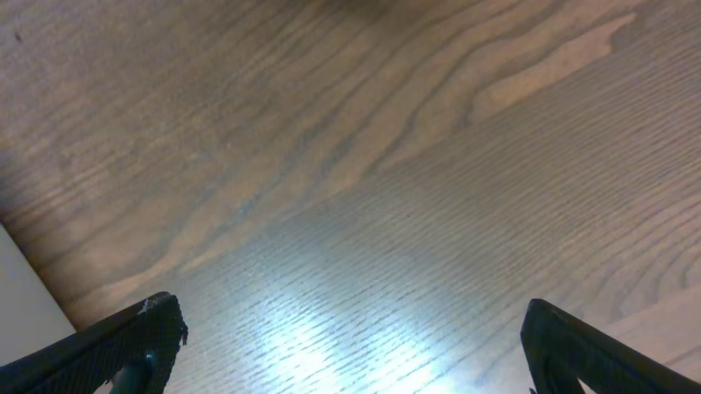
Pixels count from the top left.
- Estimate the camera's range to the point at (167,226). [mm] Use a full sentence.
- The estimated depth of the point at (167,226) from the camera is 239 millimetres.
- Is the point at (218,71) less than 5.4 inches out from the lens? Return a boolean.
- false
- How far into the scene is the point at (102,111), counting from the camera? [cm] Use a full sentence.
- In this image, the depth of the point at (102,111) is roughly 23 centimetres.
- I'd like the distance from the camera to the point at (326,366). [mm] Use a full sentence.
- From the viewpoint of this photo, the point at (326,366) is 260 millimetres away.
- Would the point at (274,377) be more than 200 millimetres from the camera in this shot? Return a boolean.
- true
